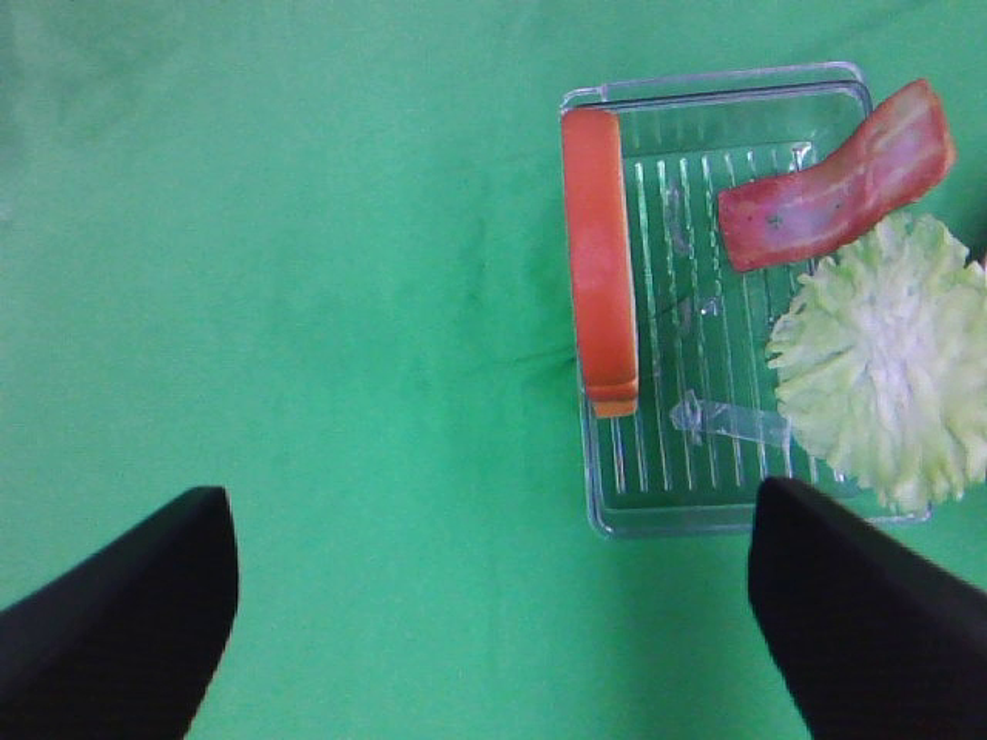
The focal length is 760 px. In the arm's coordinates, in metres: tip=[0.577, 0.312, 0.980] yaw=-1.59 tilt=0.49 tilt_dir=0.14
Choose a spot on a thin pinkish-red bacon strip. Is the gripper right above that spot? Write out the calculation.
Thin pinkish-red bacon strip: at (790, 216)
Where the gripper would land: (521, 465)
Error right in the picture ≈ 0.129 m
Error up in the picture ≈ 0.123 m
Picture right, in the arm's axes = (cos(yaw), sin(yaw)) = (cos(-1.59), sin(-1.59)) = (-0.019, -1.000)
Picture up, in the arm's axes = (-sin(yaw), cos(yaw)) = (1.000, -0.019)
Move = error right × picture right + error up × picture up = 0.129 × (-0.019, -1.000) + 0.123 × (1.000, -0.019) = (0.121, -0.131) m
Target = tip + move = (0.577, 0.312) + (0.121, -0.131) = (0.698, 0.181) m
Length of the move = √(0.121² + (-0.131)²) = 0.178 m
Lined up (within 0.02 m)? 0.178 ≥ 0.02, so no
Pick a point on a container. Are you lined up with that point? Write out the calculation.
Container: at (700, 134)
Where the gripper would land: (521, 465)
Error right in the picture ≈ 0.085 m
Error up in the picture ≈ 0.162 m
Picture right, in the arm's axes = (cos(yaw), sin(yaw)) = (cos(-1.59), sin(-1.59)) = (-0.019, -1.000)
Picture up, in the arm's axes = (-sin(yaw), cos(yaw)) = (1.000, -0.019)
Move = error right × picture right + error up × picture up = 0.085 × (-0.019, -1.000) + 0.162 × (1.000, -0.019) = (0.160, -0.088) m
Target = tip + move = (0.577, 0.312) + (0.160, -0.088) = (0.737, 0.224) m
Length of the move = √(0.160² + (-0.088)²) = 0.183 m
Lined up (within 0.02 m)? 0.183 ≥ 0.02, so no
